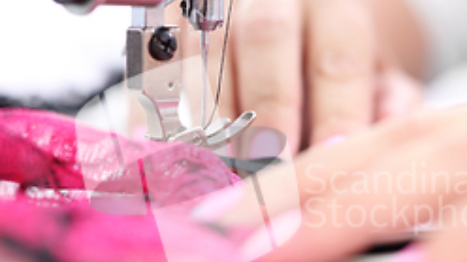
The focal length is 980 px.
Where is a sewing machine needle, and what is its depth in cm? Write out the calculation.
Position in the image: (204, 72)
Endpoints: (204, 31), (204, 127)
Apparent size = 127 - 31 = 96 px
Real size: about 2.3 cm
Distance from the camera = focal length * real size / apparent size = 980 * 2.3 / 96 = 23.5 cm
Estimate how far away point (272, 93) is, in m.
0.29
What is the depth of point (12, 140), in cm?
23.4
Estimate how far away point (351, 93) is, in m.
0.31
